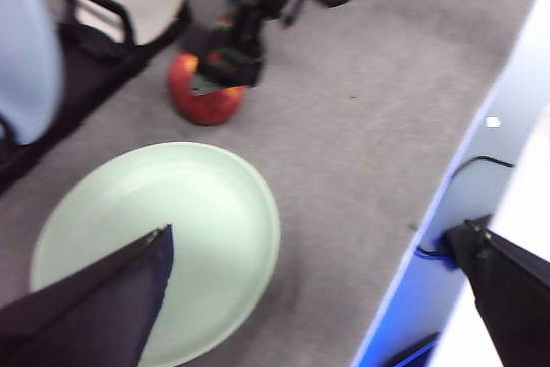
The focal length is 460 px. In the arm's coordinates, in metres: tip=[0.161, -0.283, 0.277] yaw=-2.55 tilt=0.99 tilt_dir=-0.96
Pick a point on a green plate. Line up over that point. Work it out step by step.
Green plate: pixel (220, 245)
Going straight down, the gripper lands: below the image
Error right in the image ≈ -0.094 m
Error up in the image ≈ 0.114 m
Image right, in the arm's axes = (cos(yaw), sin(yaw)) = (cos(-2.55), sin(-2.55)) = (-0.830, -0.558)
Image up, in the arm's axes = (-sin(yaw), cos(yaw)) = (0.558, -0.830)
Move = error right × image right + error up × image up = -0.094 × (-0.830, -0.558) + 0.114 × (0.558, -0.830) = (0.142, -0.042) m
Target = tip + move = (0.161, -0.283) + (0.142, -0.042) = (0.303, -0.325) m
Distance to move = √(0.142² + (-0.042)²) = 0.148 m
Already lined up (within 0.02 m)? 0.148 ≥ 0.02, so no
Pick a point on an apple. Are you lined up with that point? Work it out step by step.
Apple: pixel (205, 109)
Going straight down, the gripper lands: below the image
Error right in the image ≈ -0.118 m
Error up in the image ≈ 0.243 m
Image right, in the arm's axes = (cos(yaw), sin(yaw)) = (cos(-2.55), sin(-2.55)) = (-0.830, -0.558)
Image up, in the arm's axes = (-sin(yaw), cos(yaw)) = (0.558, -0.830)
Move = error right × image right + error up × image up = -0.118 × (-0.830, -0.558) + 0.243 × (0.558, -0.830) = (0.234, -0.136) m
Target = tip + move = (0.161, -0.283) + (0.234, -0.136) = (0.395, -0.419) m
Distance to move = √(0.234² + (-0.136)²) = 0.271 m
Lined up (within 0.02 m)? 0.271 ≥ 0.02, so no
